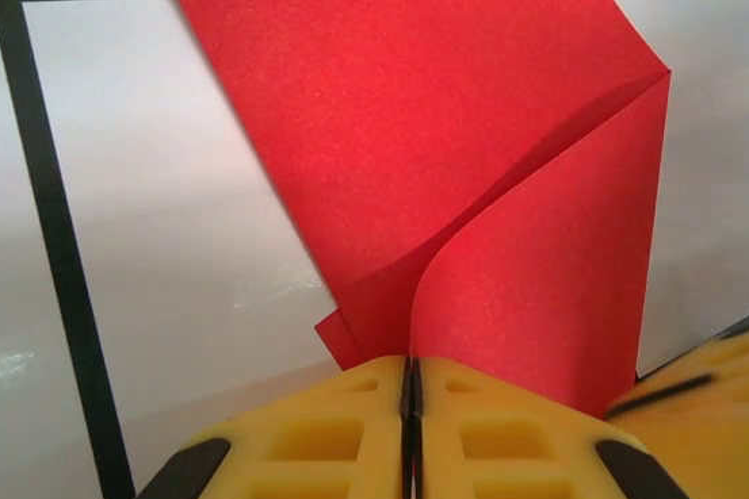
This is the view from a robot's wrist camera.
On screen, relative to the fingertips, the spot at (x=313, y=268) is higher.
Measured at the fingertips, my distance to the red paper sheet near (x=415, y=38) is 67 millimetres.
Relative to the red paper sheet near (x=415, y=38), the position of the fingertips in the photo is lower.
